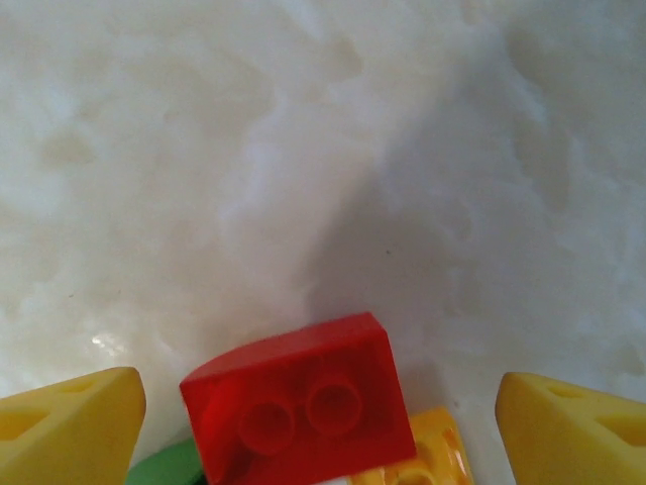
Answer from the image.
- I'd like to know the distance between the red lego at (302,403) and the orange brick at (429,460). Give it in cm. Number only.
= 4.3
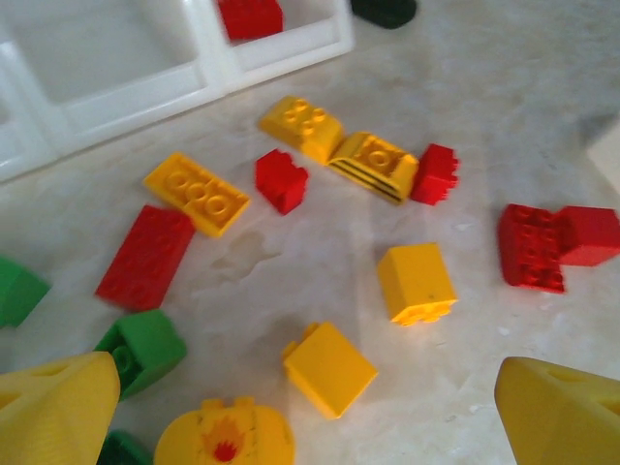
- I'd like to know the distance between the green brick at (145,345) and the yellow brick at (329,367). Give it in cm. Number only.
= 9.5
